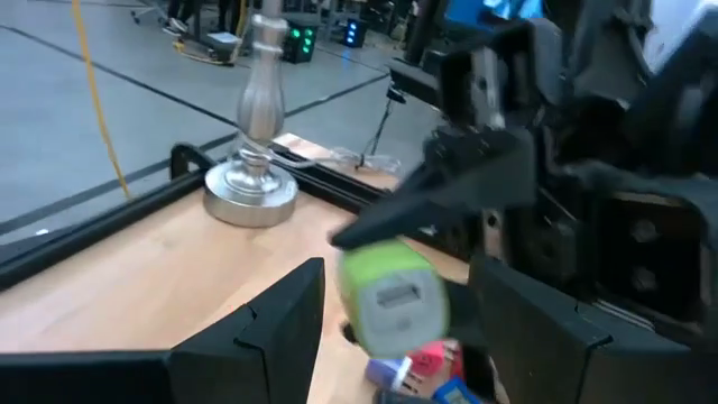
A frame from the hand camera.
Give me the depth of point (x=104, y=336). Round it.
Roughly 31 cm
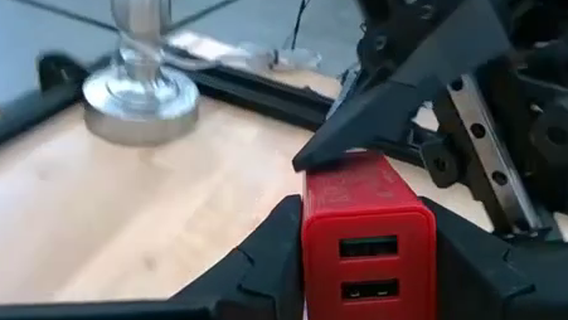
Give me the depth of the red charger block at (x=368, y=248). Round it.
Roughly 8 cm
